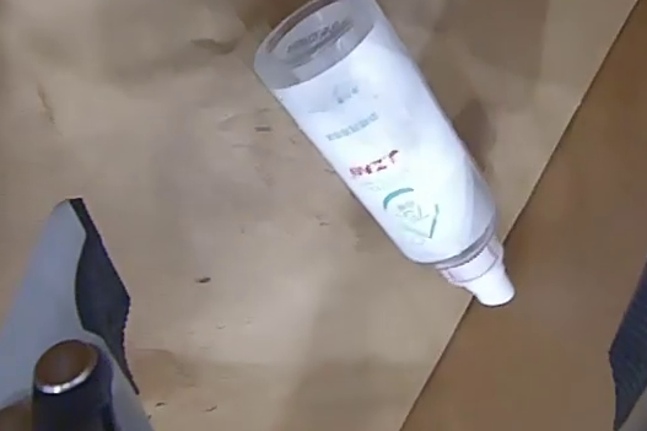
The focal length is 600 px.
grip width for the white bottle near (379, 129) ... 0.038 m
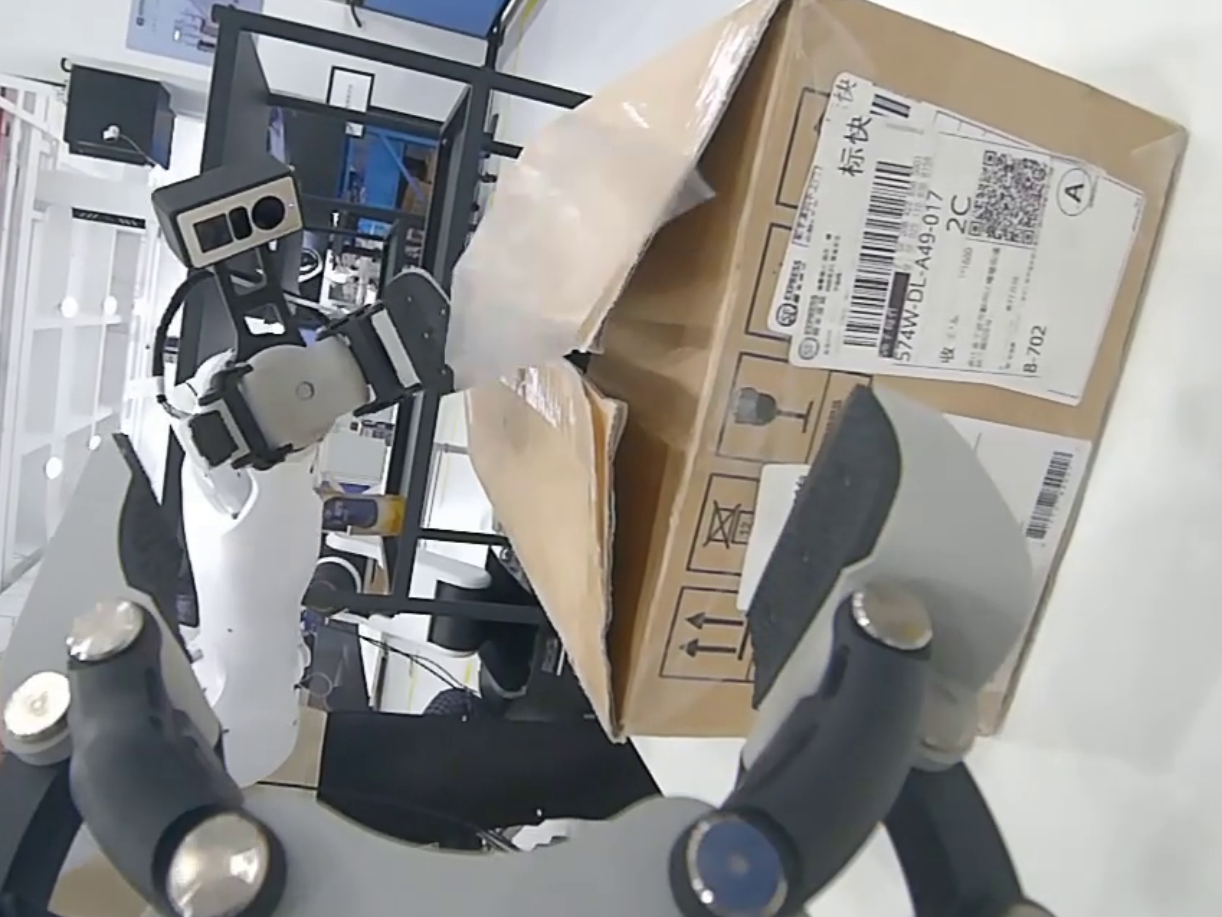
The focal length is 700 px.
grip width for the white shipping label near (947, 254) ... 0.083 m
